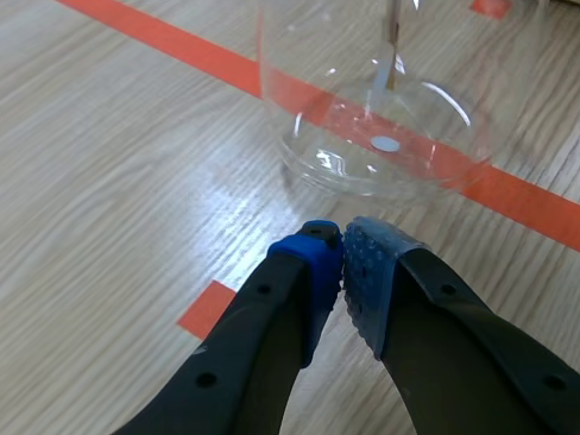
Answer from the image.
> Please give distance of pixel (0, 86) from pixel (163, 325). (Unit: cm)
17.6 centimeters
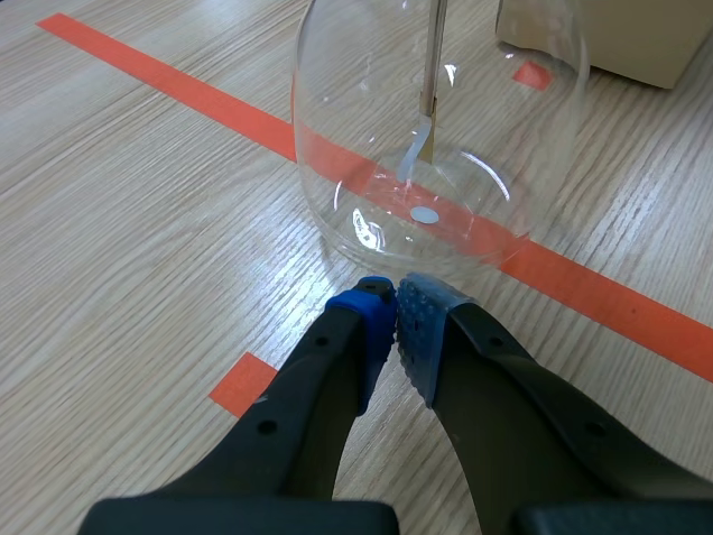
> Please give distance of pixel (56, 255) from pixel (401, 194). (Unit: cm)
15.3 centimeters
